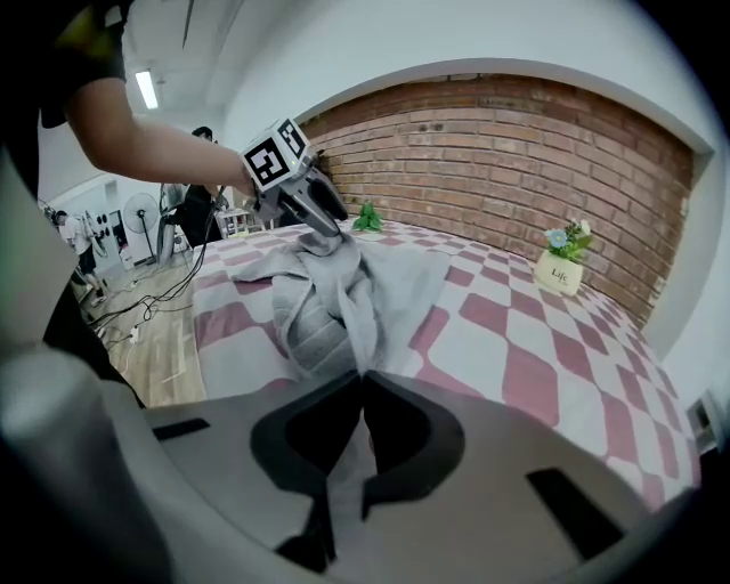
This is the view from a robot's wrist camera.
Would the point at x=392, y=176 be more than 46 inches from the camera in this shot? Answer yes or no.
No

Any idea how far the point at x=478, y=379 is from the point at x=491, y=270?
About 12.5 inches

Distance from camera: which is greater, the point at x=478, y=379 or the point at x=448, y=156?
The point at x=448, y=156

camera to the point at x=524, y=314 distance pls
About 8.0 inches

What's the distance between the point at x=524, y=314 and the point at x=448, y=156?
About 26.7 inches

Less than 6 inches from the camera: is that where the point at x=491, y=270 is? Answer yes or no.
No

